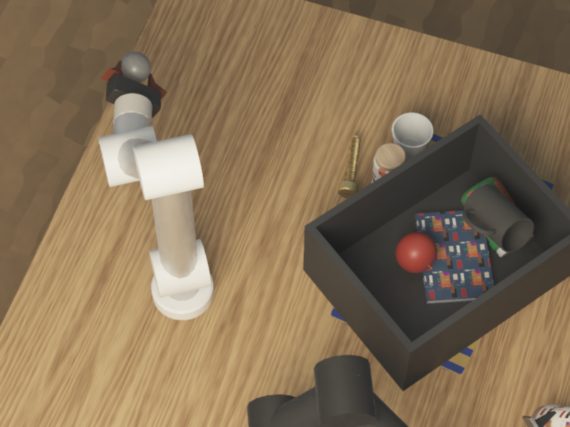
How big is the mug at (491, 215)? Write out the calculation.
Real size: about 13.1 cm
Endpoints: (469, 195), (524, 244)
Apparent size = sqrt((524 - 469)^2 + (244 - 195)^2) = 74 px
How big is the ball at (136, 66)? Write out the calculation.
Real size: about 5.2 cm
Endpoints: (136, 51), (136, 80)
Apparent size = 80 - 51 = 29 px
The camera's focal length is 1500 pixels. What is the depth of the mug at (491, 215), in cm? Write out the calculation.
Distance from the camera = focal length * real size / apparent size = 1500 * 13.1 / 74 = 265.5 cm
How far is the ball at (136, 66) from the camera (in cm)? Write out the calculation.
Distance from the camera = focal length * real size / apparent size = 1500 * 5.2 / 29 = 269.0 cm
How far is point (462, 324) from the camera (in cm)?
258.8
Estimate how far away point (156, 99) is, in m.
2.63
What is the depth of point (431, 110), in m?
2.97
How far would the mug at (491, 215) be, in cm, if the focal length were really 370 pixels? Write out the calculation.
Distance from the camera = focal length * real size / apparent size = 370 * 13.1 / 74 = 65.5 cm
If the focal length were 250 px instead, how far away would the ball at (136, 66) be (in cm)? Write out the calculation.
Distance from the camera = focal length * real size / apparent size = 250 * 5.2 / 29 = 44.8 cm
